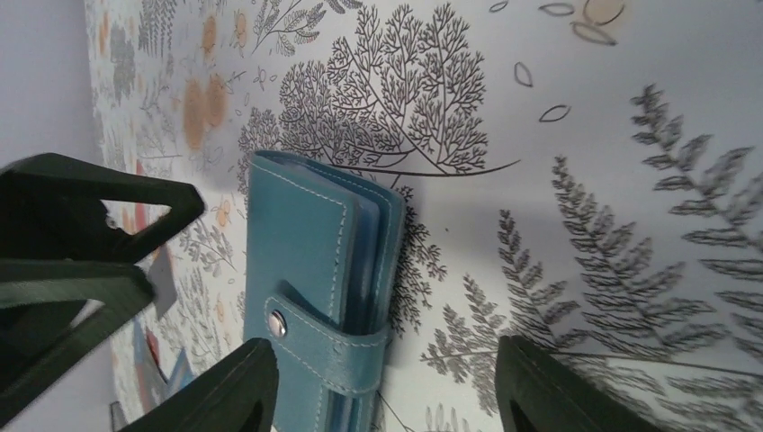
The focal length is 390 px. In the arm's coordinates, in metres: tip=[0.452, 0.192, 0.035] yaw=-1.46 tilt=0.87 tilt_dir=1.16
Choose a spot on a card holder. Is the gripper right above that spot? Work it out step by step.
Card holder: pixel (300, 239)
Where the gripper would land: (449, 334)
Error right in the picture ~ -0.042 m
Error up in the picture ~ 0.027 m
Picture right, in the arm's axes = (cos(yaw), sin(yaw)) = (cos(-1.46), sin(-1.46)) = (0.111, -0.994)
Picture up, in the arm's axes = (-sin(yaw), cos(yaw)) = (0.994, 0.111)
Move = error right * picture right + error up * picture up = -0.042 * (0.111, -0.994) + 0.027 * (0.994, 0.111) = (0.022, 0.045) m
New position = tip + move = (0.452, 0.192) + (0.022, 0.045) = (0.474, 0.237) m
Length of the move = sqrt(0.022**2 + 0.045**2) = 0.050 m
Lined up (within 0.02 m)? 0.050 >= 0.02, so no
